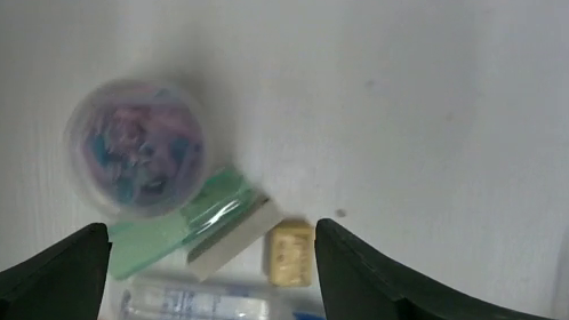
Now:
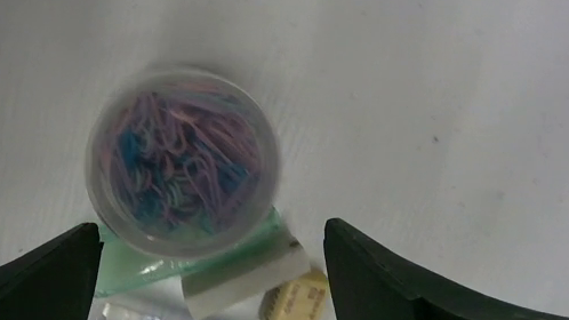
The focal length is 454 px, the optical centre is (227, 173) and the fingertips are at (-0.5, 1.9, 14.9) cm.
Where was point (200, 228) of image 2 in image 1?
[167, 197]
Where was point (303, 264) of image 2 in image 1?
[278, 215]
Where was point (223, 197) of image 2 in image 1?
[176, 166]
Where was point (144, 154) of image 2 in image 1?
[111, 150]
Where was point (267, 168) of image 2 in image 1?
[206, 135]
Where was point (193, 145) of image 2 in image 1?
[146, 133]
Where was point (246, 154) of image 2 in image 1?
[188, 130]
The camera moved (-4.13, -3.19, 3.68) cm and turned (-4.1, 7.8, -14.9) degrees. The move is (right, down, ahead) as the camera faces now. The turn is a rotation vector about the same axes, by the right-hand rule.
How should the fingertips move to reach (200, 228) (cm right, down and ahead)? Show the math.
Same point in image 1: (167, 197)
Lens distortion: small
Without the rotation = (167, 197) rotated by (4.1, -7.8, 14.9) degrees = (103, 140)
Shift in x = 103 - 200 = -97 px
Pixels from centre = 103 - 227 = -124 px
Depth = (focal length * move right - pixels from centre * move ahead) / shift = (454 * (-4.13) - (-124) * 3.68) / (-97) = (-1875.02 - (-456.32)) / (-97) = -1418.7 / (-97) = 14.6 cm
Right of the camera = (x - centre x) * depth / focal length = (200 - 227) * 14.6 / 454 = -0.9 cm
Down from the camera = (y - centre y) * depth / focal length = (228 - 173) * 14.6 / 454 = 1.8 cm
From the fingertips = (right, down, depth) - fingertips = (-0.9, 1.8, 14.6) - (-0.5, 1.9, 14.9) = (-0.4, -0.1, -0.3) cm
Is that point where the fingertips would close? yes
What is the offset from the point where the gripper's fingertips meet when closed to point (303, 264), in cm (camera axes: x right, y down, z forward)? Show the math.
Same point in image 1: (278, 215)
Lens distortion: small
Without the rotation = (278, 215) rotated by (4.1, -7.8, 14.9) degrees = (208, 186)
Shift in x = 208 - 303 = -95 px
Pixels from centre = 208 - 227 = -19 px
Depth = (focal length * move right - pixels from centre * move ahead) / shift = (454 * (-4.13) - (-19) * 3.68) / (-95) = (-1875.02 - (-69.92)) / (-95) = -1805.1 / (-95) = 19.0 cm
Right of the camera = (x - centre x) * depth / focal length = (303 - 227) * 19.0 / 454 = 3.2 cm
Down from the camera = (y - centre y) * depth / focal length = (264 - 173) * 19.0 / 454 = 3.8 cm
From the fingertips = (right, down, depth) - fingertips = (3.2, 3.8, 19.0) - (-0.5, 1.9, 14.9) = (3.7, 1.9, 4.1) cm
Is that point where the fingertips would close? no
